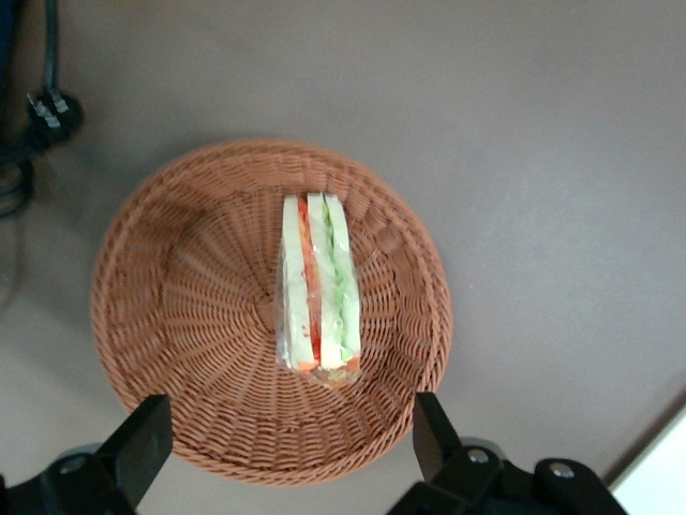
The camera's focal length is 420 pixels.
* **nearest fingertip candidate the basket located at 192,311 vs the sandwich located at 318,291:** sandwich
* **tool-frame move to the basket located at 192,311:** left 127 mm / down 28 mm / forward 214 mm
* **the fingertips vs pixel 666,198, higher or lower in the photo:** lower
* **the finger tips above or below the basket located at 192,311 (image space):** below
